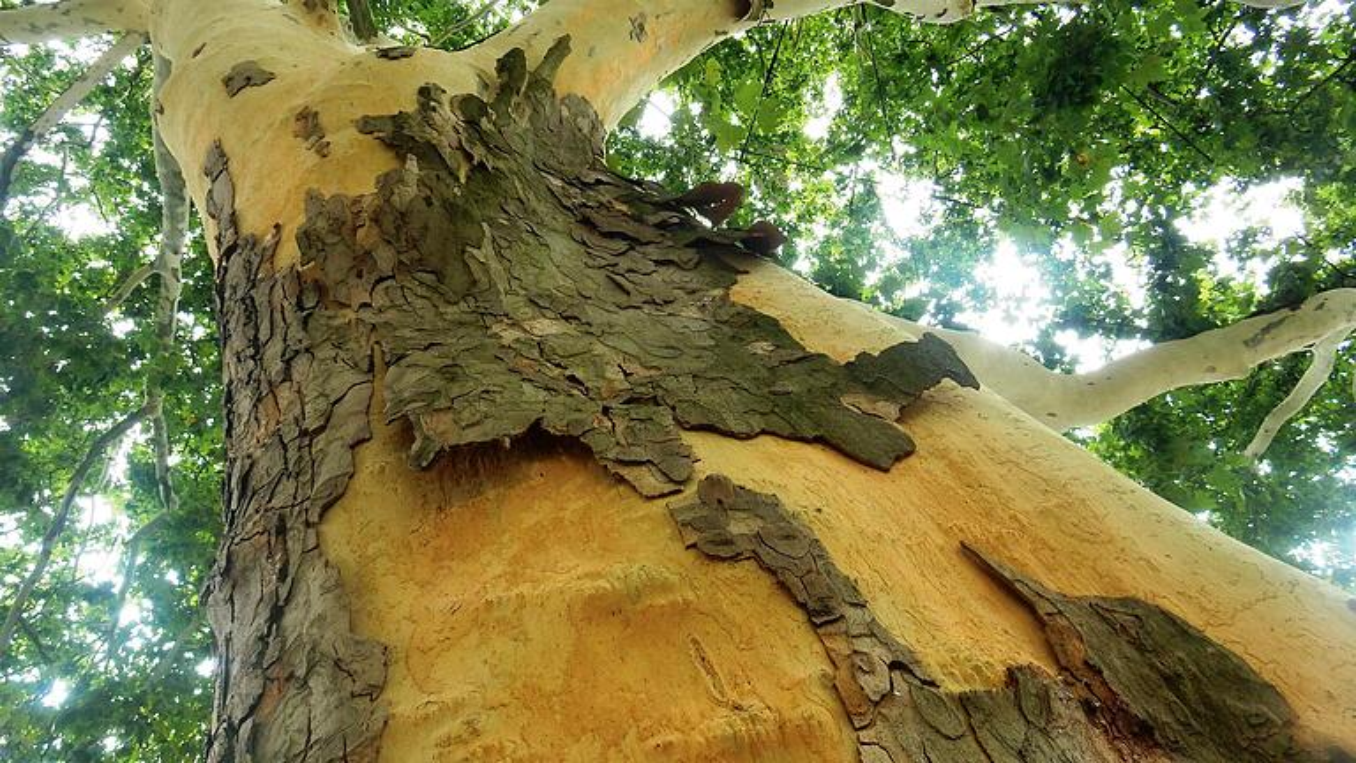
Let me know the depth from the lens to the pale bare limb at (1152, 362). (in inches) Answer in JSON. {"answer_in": 103.1}
